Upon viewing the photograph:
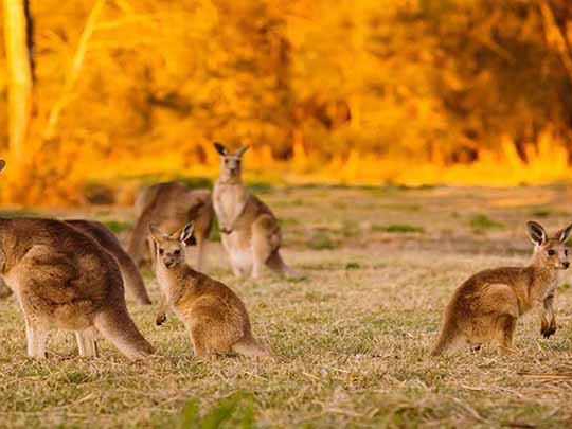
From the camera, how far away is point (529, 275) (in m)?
14.0

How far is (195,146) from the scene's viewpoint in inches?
3072

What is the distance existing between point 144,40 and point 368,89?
20.6m

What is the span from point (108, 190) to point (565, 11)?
1913 centimetres

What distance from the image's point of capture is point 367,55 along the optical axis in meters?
64.1

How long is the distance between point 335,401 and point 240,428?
38.0 inches

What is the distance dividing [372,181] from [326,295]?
143 ft

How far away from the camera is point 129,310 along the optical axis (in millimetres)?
17632

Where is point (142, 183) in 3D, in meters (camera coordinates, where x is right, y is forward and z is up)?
(-3.31, 52.32, 0.71)

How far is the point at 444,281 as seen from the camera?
21.2 metres

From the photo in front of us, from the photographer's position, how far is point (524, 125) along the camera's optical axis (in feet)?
204

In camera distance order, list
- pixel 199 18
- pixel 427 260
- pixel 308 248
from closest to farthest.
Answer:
pixel 427 260 → pixel 308 248 → pixel 199 18

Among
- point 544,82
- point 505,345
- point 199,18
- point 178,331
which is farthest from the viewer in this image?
point 544,82

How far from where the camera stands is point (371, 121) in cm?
6590

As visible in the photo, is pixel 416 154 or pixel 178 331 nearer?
pixel 178 331

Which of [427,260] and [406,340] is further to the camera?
[427,260]

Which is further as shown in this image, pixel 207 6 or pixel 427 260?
pixel 207 6

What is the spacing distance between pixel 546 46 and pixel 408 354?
47.0 meters

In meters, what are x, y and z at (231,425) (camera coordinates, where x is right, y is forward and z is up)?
(-0.24, 9.78, -0.91)

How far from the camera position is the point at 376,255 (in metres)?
27.3

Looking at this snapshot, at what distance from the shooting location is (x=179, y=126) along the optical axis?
74.2 metres

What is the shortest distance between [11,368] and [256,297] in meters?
7.18

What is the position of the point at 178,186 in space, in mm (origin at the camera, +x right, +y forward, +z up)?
(-1123, 23680, 288)
